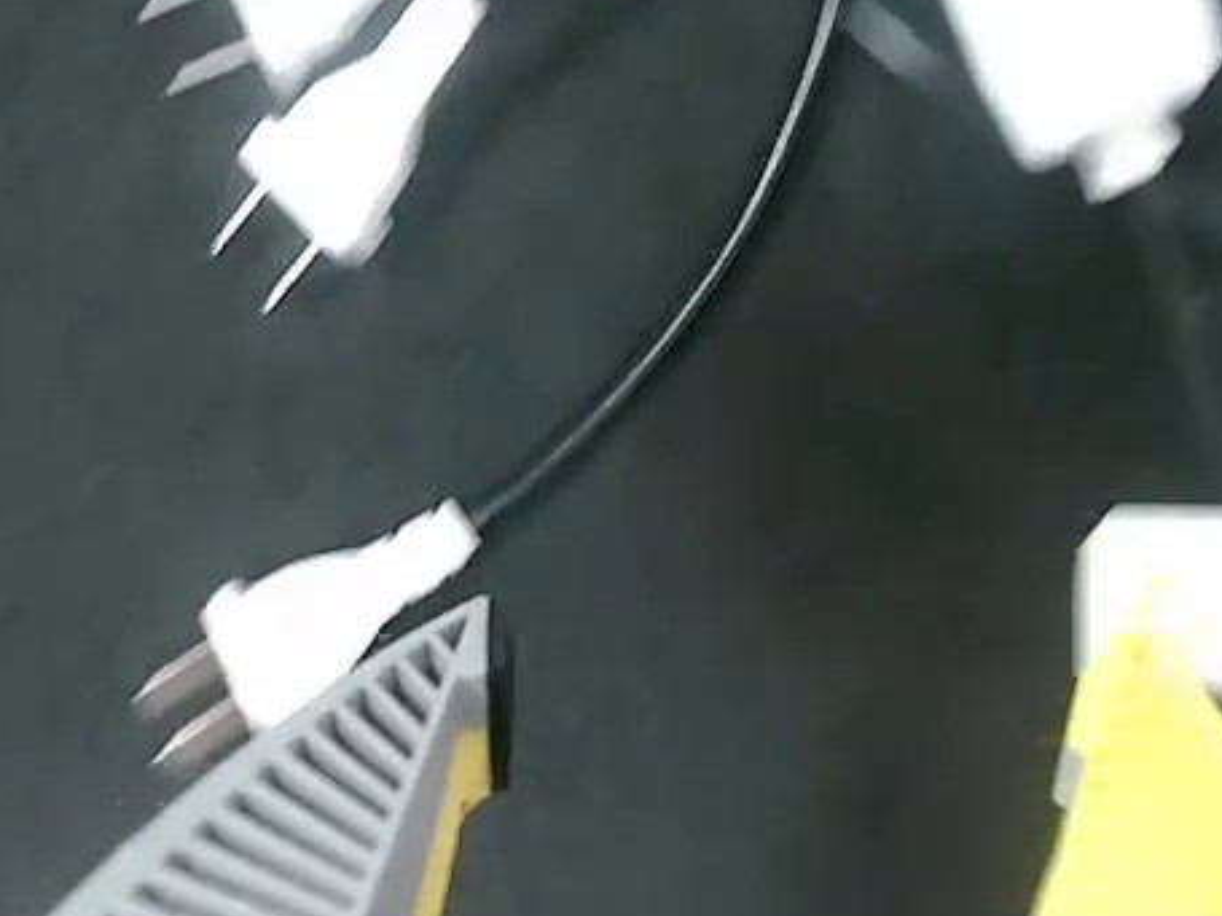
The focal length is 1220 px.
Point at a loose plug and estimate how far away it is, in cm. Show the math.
Position in the image: (286, 635)
Opposite edges: (193, 700), (447, 502)
Apparent size = √((447 − 193)² + (700 − 502)²) = 322 px
Actual size ≈ 5.1 cm
Depth = focal length × actual size / apparent size = 1220 × 5.1 / 322 = 19.3 cm
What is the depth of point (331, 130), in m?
0.185
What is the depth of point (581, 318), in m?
0.194
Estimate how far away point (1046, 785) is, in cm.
18.8
